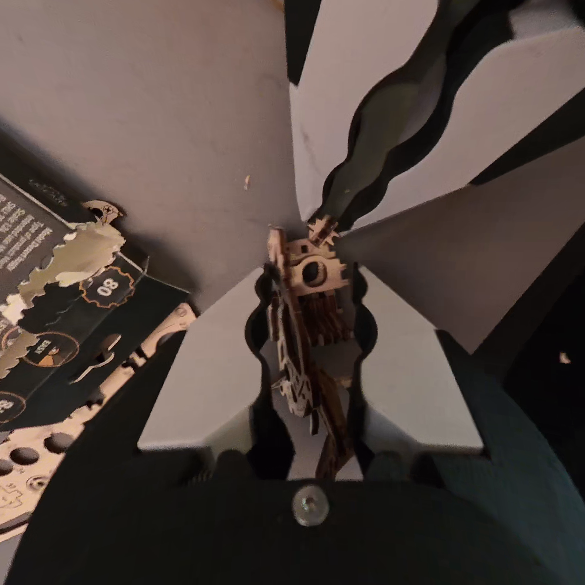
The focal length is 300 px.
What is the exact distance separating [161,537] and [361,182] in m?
0.15

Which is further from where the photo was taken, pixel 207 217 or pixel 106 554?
pixel 207 217

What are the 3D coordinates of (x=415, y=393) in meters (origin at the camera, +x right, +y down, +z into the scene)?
(0.030, 0.025, 0.070)

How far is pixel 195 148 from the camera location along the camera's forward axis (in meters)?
0.13

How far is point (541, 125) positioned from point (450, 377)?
0.234 ft

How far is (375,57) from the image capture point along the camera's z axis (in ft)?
0.25

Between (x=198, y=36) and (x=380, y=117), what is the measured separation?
0.08 m

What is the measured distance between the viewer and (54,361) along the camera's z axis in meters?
0.13

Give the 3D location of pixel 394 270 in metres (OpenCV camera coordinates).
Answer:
(0.060, -0.012, 0.170)

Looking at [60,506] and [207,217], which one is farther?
[207,217]

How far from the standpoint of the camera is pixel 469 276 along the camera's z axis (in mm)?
181

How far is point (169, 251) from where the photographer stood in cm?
14.6

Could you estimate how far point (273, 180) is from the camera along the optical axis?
14.3cm

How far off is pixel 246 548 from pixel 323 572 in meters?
0.01

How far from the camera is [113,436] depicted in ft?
0.21

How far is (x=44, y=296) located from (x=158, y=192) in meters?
0.06

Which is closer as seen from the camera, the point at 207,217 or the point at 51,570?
the point at 51,570

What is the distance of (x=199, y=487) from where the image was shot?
5.2cm

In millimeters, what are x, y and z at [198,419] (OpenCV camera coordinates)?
(-21, 29, 68)

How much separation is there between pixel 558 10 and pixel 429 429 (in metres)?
0.10

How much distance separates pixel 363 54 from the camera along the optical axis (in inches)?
2.96
